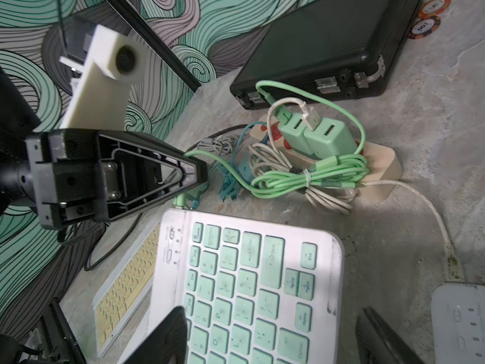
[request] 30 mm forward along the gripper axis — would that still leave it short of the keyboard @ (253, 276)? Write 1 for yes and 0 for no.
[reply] 1
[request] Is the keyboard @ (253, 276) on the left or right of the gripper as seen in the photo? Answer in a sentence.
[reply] Compared with the jaws, the keyboard @ (253, 276) is off to the left.
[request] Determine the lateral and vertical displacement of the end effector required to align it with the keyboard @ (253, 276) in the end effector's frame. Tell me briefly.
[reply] Move 10 mm left and 30 mm down.
